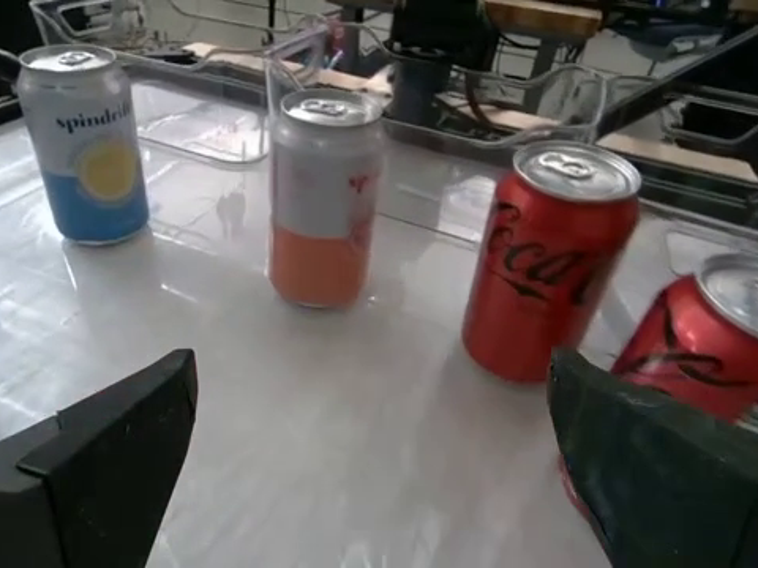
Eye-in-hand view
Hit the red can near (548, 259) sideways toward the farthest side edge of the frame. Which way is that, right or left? Left
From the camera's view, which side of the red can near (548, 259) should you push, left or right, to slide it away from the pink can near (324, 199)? Left
